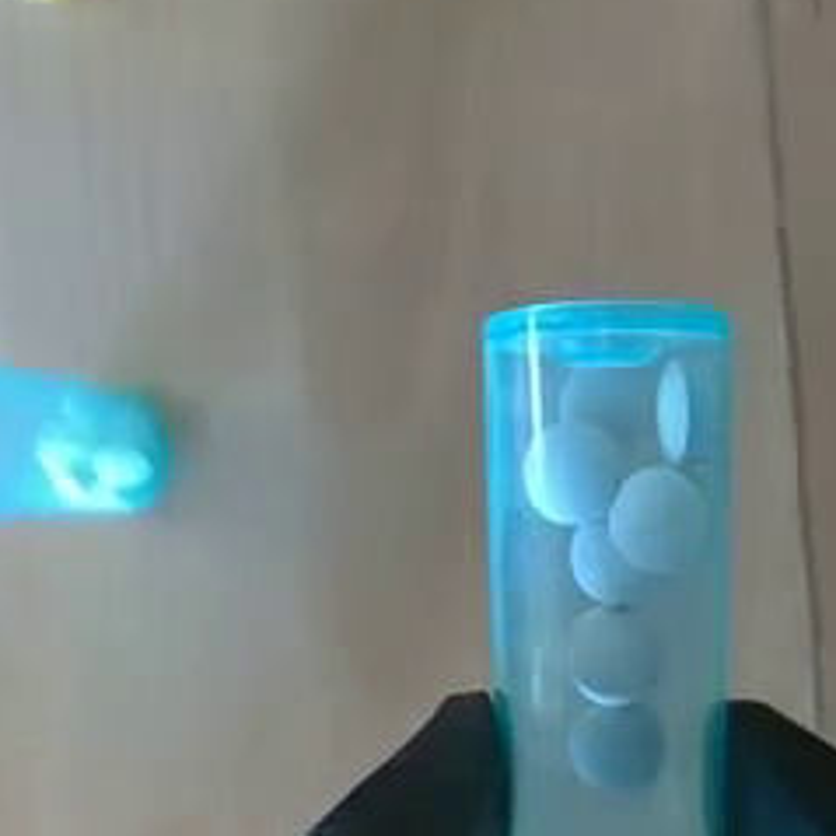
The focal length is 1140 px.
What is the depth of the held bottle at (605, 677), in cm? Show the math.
Physical size ≈ 2.0 cm
Edge pixels: (496, 679), (727, 675)
Size in pixels = sqrt((727 - 496)^2 + (679 - 675)^2) = 231 px
Distance = focal length * physical size / size in pixels = 1140 * 2.0 / 231 = 9.9 cm
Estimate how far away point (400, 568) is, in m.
0.18
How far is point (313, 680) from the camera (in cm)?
18.9
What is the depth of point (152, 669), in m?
0.20
